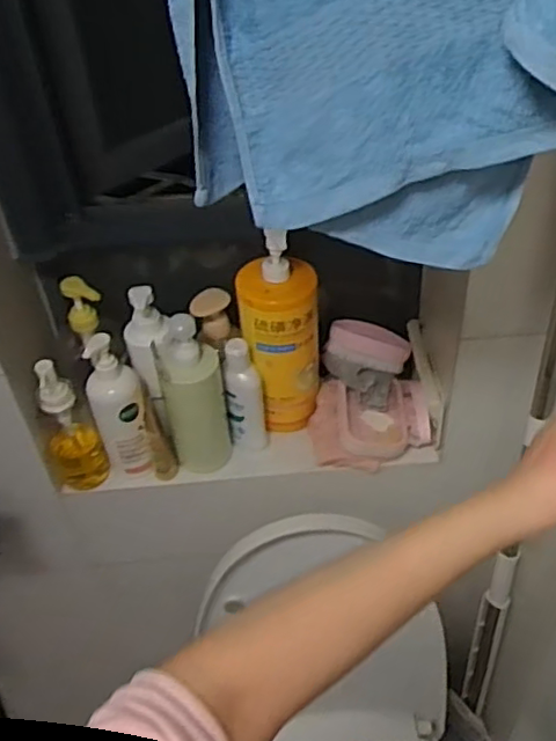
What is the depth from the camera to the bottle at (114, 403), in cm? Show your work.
Edges: (97, 334), (139, 474)
True size parallel to the image plane ≈ 19.0 cm
Size in pixels = sqrt((139 - 97)^2 + (474 - 334)^2) = 146 px
Focal length ≈ 710 px
Distance = focal length * true size / size in pixels = 710 * 19.0 / 146 = 92.4 cm
